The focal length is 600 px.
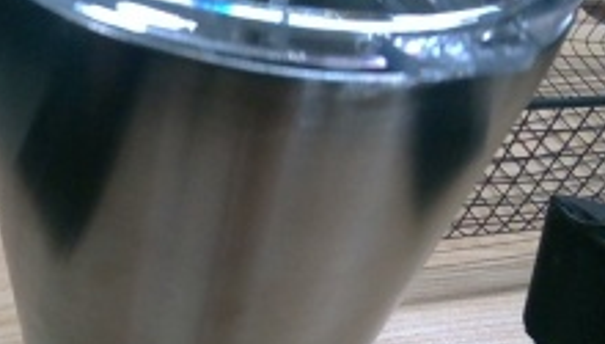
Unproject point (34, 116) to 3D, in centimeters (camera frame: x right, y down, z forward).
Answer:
(-3.2, -0.7, 6.9)

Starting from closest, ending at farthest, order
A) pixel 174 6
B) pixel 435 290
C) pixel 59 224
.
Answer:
pixel 174 6
pixel 59 224
pixel 435 290

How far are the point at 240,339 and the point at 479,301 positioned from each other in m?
0.190

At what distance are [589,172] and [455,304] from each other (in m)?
0.136

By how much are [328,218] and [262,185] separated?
0.035 ft

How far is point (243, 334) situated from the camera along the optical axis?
8.9cm

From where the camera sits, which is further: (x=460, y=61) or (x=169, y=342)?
(x=169, y=342)

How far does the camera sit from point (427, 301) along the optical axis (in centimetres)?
25.2

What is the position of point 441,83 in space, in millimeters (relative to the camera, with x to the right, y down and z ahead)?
(14, -9, 66)

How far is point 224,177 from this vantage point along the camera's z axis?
67 mm

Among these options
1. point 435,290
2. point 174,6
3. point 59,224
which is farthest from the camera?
point 435,290

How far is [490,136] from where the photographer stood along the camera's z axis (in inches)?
3.19

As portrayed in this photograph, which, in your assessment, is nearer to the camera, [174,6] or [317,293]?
[174,6]

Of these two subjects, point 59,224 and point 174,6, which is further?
point 59,224

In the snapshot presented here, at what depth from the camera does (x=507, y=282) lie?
0.887 feet

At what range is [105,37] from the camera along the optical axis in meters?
0.058

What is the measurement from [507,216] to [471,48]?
249 millimetres

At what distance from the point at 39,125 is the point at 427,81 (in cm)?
4.4

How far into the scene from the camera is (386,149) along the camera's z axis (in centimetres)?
6.9

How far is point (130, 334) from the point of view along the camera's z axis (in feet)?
0.297

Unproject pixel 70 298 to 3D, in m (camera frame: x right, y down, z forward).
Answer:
(-0.037, 0.020, 0.090)

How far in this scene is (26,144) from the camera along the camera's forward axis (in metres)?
0.073
